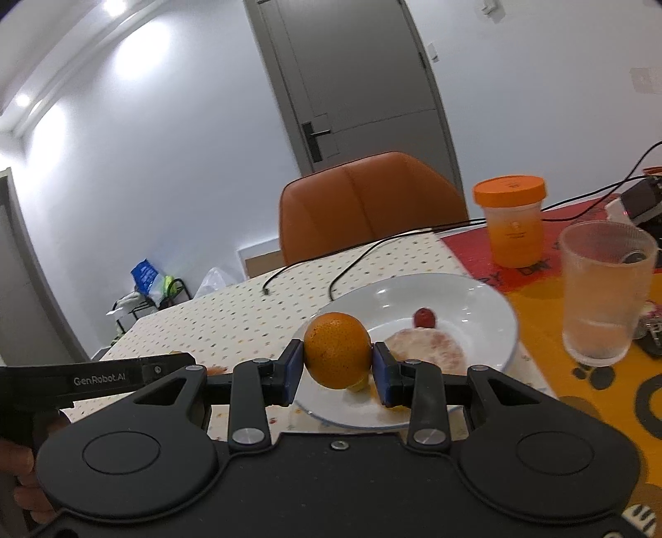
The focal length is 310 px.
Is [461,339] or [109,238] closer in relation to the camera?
[461,339]

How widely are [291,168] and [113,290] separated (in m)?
1.74

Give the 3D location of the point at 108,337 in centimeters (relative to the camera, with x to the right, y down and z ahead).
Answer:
(-210.2, 57.1, 219.4)

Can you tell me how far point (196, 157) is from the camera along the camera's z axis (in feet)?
5.43

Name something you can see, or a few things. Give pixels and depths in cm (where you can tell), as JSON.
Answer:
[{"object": "frosted glass cup", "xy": [602, 290]}, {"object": "large orange", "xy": [337, 350], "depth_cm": 13.0}, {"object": "plate", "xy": [476, 298], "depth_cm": 28.3}, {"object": "tomato", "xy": [425, 318], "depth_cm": 29.7}]

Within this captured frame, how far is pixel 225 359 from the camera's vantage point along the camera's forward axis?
374 mm

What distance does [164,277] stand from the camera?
1893mm

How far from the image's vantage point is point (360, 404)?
24.3cm

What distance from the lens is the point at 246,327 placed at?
44.1 cm

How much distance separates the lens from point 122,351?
0.50 metres

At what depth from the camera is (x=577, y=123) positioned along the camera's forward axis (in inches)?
22.83

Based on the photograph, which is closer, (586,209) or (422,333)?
(422,333)

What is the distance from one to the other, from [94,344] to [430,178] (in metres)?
3.12

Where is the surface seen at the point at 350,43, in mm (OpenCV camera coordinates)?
(56, -1312, 1402)

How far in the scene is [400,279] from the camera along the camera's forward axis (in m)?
0.35

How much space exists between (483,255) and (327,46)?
1627 mm

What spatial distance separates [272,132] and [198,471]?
5.977ft

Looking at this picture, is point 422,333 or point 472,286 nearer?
point 422,333
